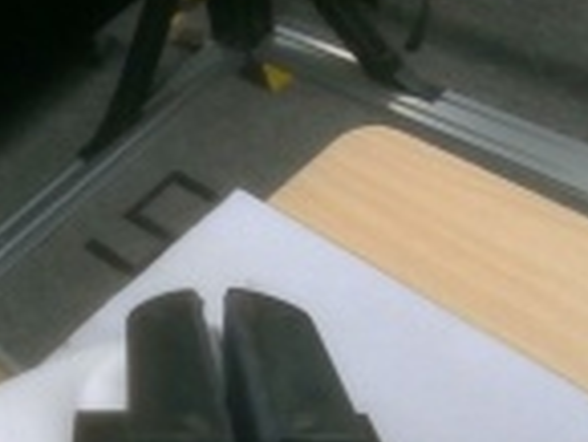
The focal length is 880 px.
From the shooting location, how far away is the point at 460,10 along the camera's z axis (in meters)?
1.641

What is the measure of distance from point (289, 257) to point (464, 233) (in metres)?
0.092

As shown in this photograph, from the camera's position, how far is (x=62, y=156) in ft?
4.850

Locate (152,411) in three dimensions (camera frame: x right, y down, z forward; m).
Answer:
(-0.013, 0.018, 0.079)

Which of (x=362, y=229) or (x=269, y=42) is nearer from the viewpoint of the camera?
(x=362, y=229)

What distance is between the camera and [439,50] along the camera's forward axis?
1574 millimetres

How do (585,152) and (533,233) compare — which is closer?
(533,233)

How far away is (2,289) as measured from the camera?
131.7 cm

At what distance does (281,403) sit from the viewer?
80 millimetres

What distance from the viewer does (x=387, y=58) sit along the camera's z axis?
4.865ft

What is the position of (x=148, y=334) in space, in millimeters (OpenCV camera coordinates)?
(-16, 12, 95)

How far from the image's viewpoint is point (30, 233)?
4.462ft

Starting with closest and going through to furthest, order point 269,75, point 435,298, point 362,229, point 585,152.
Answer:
point 435,298 → point 362,229 → point 585,152 → point 269,75

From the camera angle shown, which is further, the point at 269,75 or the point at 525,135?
the point at 269,75

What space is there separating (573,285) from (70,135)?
3.946ft

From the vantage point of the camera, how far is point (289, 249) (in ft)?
1.451

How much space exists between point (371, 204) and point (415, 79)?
1.064 metres

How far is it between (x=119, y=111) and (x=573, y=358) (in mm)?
1163

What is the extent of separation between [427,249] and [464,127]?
101.2cm

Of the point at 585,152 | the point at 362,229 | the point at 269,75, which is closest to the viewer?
the point at 362,229

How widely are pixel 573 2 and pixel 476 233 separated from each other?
1.269 m

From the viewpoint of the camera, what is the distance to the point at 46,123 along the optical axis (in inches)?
60.56

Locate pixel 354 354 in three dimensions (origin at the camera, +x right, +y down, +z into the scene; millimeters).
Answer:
(26, 60, 398)
